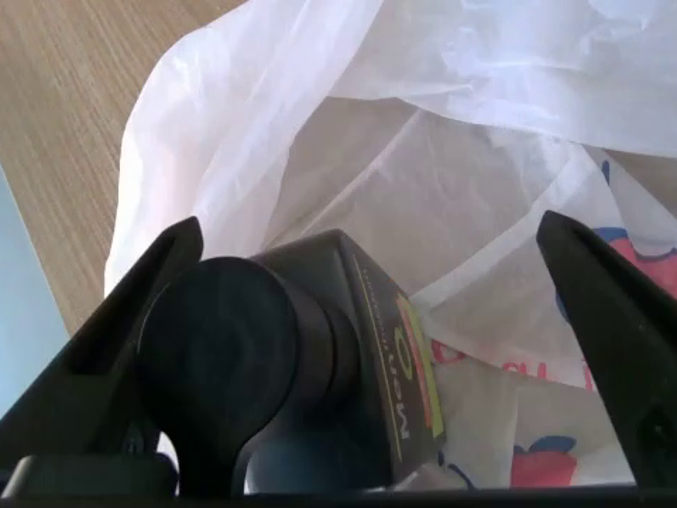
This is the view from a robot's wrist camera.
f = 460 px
**When you look at this picture and think about how far things are from the camera, which would you say is nearer, pixel (33,398) or pixel (523,210)?**
pixel (33,398)

**For pixel (37,168) and pixel (443,188), which is farther from the camera?**
pixel (37,168)

**How far into the scene is pixel (2,75), counting from the camera, in inches?**
12.7 in

**Range to pixel (449,223), in inches?**
8.0 in

**What depth does the camera see pixel (313,220) at, in inches?**
8.8 in

